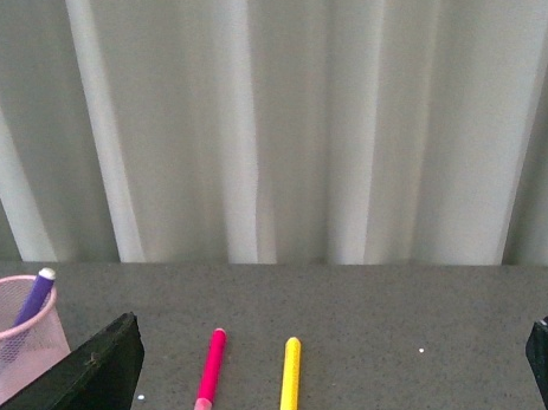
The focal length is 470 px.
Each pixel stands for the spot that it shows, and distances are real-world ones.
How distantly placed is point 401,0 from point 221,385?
17.35 inches

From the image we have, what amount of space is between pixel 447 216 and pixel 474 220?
3.4cm

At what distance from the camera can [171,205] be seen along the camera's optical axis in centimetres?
65.2

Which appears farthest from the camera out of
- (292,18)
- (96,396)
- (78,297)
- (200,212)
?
(200,212)

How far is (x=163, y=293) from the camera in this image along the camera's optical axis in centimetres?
60.0

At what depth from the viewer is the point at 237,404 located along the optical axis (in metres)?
0.437

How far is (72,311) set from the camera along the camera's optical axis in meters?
0.571

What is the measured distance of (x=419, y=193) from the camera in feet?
2.118

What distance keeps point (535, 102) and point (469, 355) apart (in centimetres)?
29.1

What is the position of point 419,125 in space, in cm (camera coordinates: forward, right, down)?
(59.7, 18.5, -10.1)

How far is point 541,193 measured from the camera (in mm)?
615

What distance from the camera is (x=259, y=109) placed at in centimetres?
55.7

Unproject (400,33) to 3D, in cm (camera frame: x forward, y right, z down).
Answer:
(52.1, 14.0, -18.9)

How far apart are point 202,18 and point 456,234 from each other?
0.429m

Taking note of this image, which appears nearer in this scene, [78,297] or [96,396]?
[96,396]

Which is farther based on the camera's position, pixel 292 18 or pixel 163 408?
pixel 292 18

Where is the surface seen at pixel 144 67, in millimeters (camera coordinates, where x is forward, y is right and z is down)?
(558, -150, -159)

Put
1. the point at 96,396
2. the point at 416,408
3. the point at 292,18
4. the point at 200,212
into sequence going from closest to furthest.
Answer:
the point at 96,396
the point at 416,408
the point at 292,18
the point at 200,212

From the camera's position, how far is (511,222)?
25.03 inches

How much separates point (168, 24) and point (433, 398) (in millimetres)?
495

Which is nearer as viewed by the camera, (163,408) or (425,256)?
(163,408)

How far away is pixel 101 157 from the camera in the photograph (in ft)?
1.924

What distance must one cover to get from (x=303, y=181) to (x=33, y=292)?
1.164 feet
